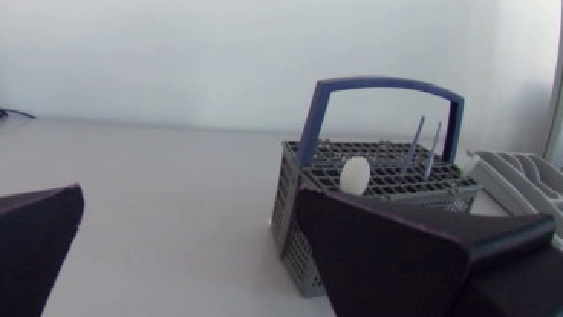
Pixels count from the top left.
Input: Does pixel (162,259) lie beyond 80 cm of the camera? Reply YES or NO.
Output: NO
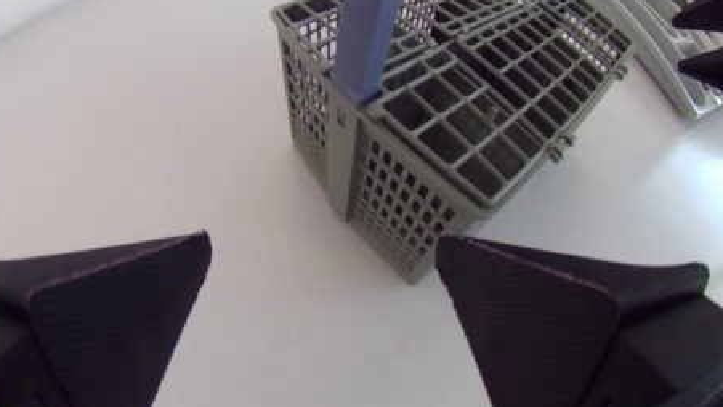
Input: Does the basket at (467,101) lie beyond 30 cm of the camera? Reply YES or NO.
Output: NO
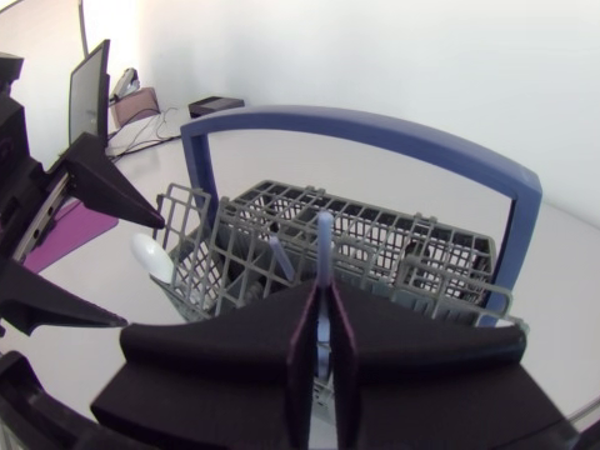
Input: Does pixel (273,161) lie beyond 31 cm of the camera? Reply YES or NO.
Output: YES
